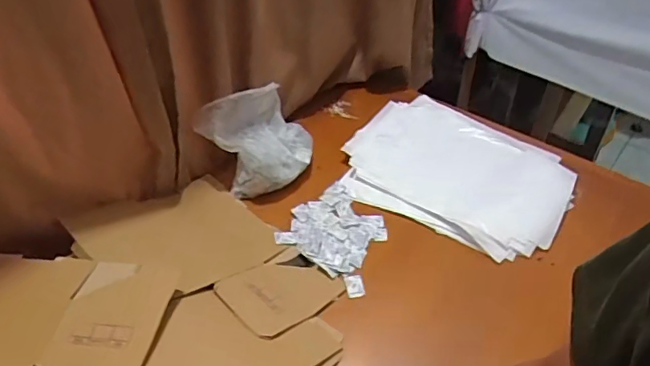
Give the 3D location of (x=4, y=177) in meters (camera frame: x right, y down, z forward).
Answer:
(-0.463, -0.008, 0.758)

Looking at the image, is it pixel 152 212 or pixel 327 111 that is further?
pixel 327 111

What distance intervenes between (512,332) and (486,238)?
0.165m

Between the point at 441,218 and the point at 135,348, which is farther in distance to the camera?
the point at 441,218

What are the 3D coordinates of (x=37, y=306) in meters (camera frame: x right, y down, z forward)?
(-0.394, 0.169, 0.720)

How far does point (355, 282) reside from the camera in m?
0.901

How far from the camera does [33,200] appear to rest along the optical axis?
2.687ft

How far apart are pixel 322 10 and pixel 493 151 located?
48.4 cm

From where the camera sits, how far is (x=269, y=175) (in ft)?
3.358

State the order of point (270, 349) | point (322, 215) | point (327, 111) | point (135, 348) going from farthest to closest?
point (327, 111)
point (322, 215)
point (270, 349)
point (135, 348)

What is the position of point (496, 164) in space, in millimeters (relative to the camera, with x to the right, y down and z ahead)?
(357, -38, 1092)

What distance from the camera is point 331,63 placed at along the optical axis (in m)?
1.360

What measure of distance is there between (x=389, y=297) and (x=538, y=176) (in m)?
0.414

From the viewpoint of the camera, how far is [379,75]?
1.343 m

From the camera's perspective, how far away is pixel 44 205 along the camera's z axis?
83.8 centimetres

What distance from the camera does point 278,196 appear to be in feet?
3.460

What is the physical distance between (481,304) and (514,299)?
57 millimetres

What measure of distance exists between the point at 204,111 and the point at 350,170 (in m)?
0.313

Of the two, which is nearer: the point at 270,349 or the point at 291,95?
the point at 270,349

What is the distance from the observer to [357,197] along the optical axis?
1037mm

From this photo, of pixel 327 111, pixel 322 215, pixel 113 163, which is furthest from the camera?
pixel 327 111

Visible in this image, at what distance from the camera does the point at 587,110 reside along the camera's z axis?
6.953ft

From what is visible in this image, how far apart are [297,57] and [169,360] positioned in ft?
2.599
